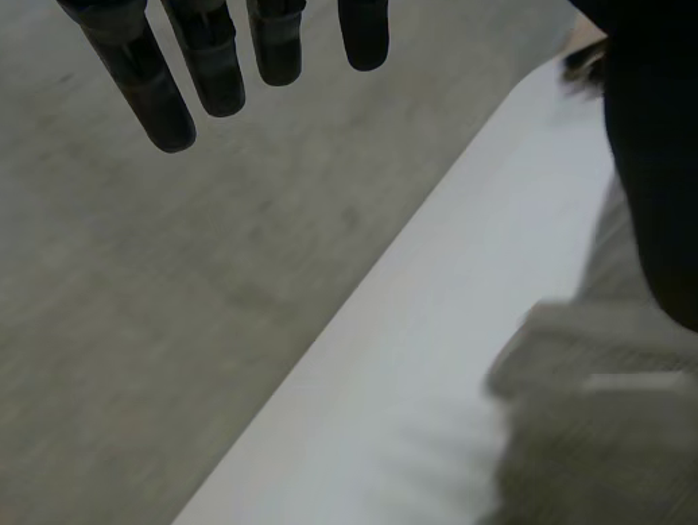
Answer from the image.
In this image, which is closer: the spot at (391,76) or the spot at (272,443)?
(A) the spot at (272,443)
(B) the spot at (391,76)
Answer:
A
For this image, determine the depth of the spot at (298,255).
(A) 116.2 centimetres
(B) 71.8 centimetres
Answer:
B
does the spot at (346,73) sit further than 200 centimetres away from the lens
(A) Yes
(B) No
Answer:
B
